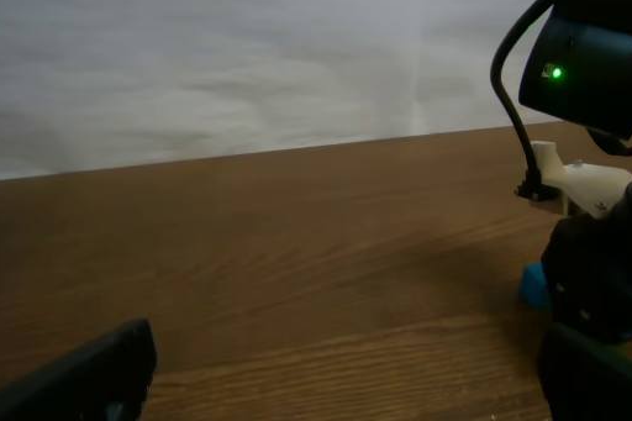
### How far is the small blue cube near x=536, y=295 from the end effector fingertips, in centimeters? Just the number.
29.1

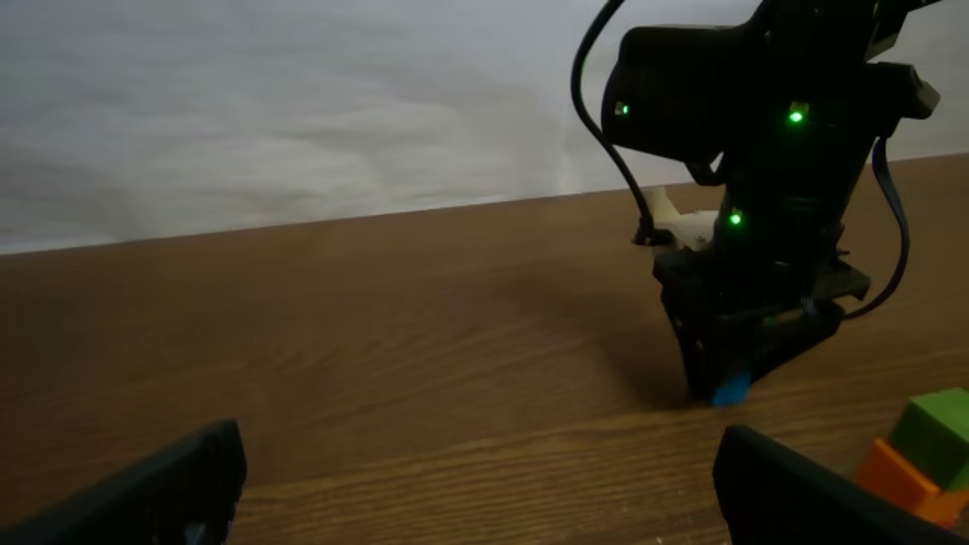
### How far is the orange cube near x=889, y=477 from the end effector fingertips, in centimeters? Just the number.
24.1

